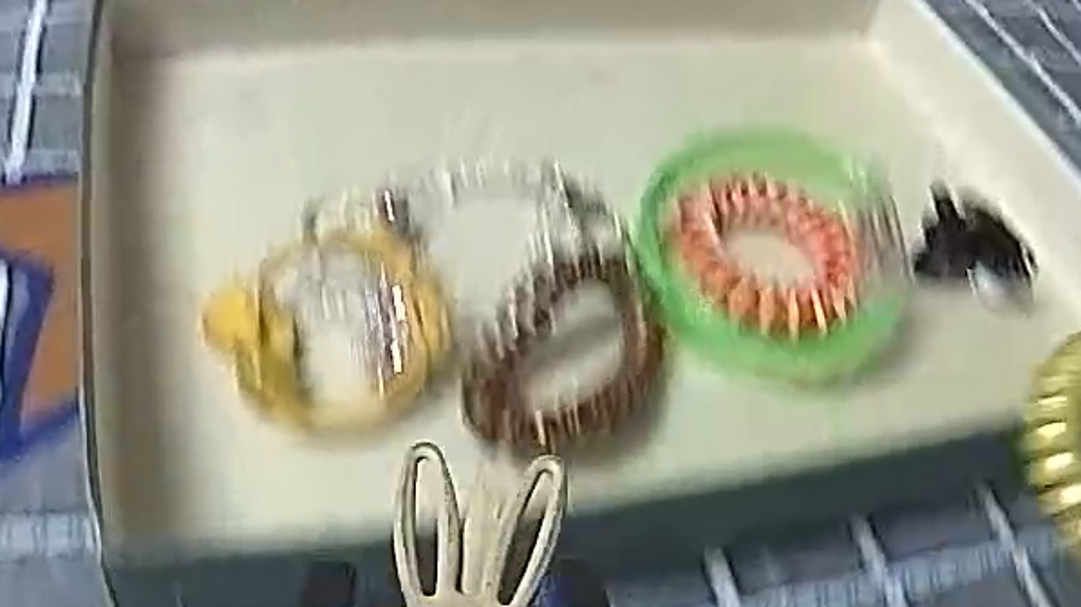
What's the minimum gripper opening that fits around the yellow elastic near 248,324?
[1] 5 cm
[2] 7 cm
[1]
Next: the cream bunny-ear hair clip near 499,544 or the tray near 248,87, which is closer to the camera?
[1] the tray
[2] the cream bunny-ear hair clip
[2]
What's the depth to the brown scrunchie near 499,414?
[1] 16 cm
[2] 25 cm
[3] 38 cm
[2]
What's the length of the vector from the yellow elastic near 248,324 to the tray near 248,87?
[1] 52 cm
[2] 5 cm
[3] 11 cm
[4] 24 cm
[3]
